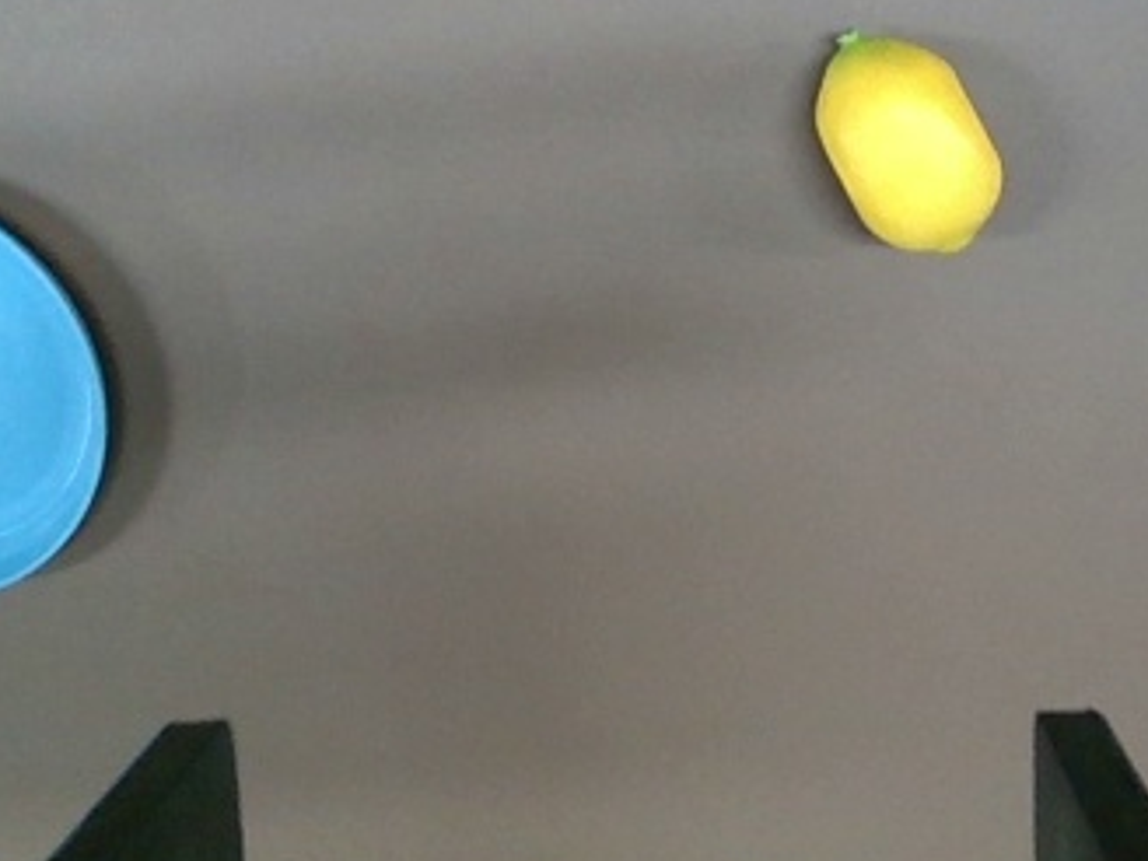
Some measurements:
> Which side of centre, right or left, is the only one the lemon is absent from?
Left.
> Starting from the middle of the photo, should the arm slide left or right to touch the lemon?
Right.
